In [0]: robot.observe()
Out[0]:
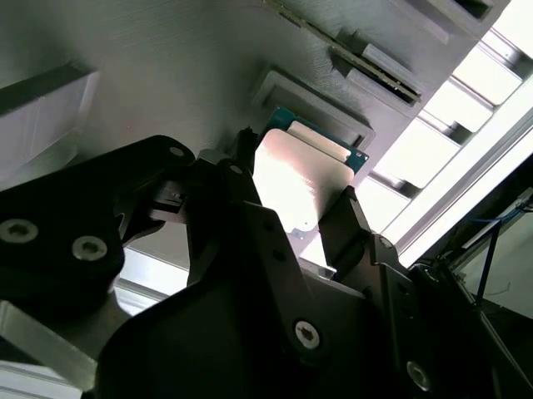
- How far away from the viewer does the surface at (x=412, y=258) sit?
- 218 mm, roughly.
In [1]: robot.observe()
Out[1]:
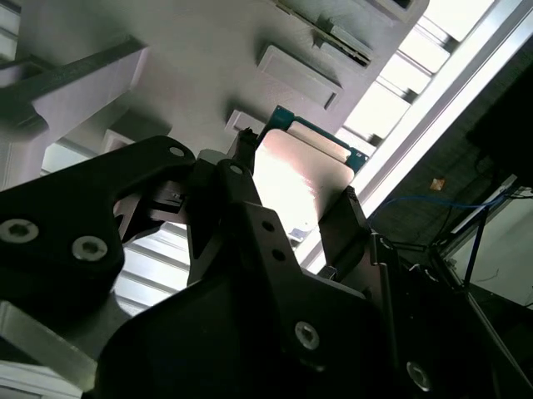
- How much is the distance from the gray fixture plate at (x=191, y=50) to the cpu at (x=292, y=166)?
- It's about 123 mm.
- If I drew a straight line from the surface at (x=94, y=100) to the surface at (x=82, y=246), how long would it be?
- approx 129 mm
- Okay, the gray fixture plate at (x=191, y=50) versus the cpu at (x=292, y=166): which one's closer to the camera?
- The cpu is in front.
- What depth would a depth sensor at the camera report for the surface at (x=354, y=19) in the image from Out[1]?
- Estimated at 203 mm.
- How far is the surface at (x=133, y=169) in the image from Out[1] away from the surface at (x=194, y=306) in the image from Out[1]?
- 46 mm
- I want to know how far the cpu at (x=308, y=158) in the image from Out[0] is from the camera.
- It's about 141 mm away.
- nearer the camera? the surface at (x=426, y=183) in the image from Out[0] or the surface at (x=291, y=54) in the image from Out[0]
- I'd say the surface at (x=291, y=54) in the image from Out[0].
